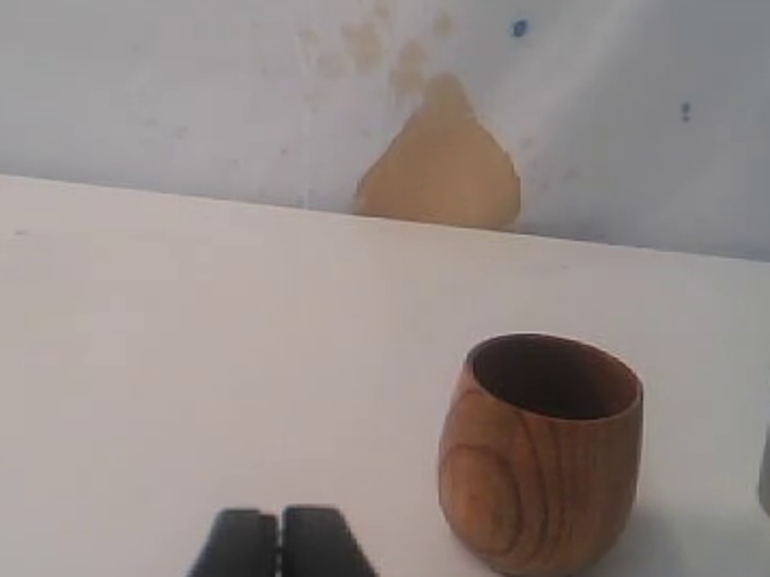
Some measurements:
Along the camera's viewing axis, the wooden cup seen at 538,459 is 31cm out.
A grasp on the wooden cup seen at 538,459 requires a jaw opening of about 6cm.
